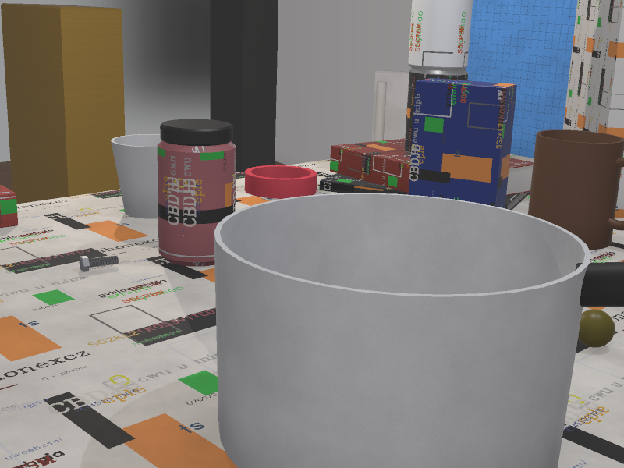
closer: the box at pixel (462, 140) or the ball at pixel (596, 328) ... The ball.
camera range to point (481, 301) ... 36.6cm.
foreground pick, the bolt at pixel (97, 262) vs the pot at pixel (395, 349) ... The pot.
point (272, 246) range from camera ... 52.7cm.
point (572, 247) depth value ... 46.4cm.
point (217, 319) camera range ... 45.1cm.
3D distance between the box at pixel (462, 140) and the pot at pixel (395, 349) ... 46.7cm.
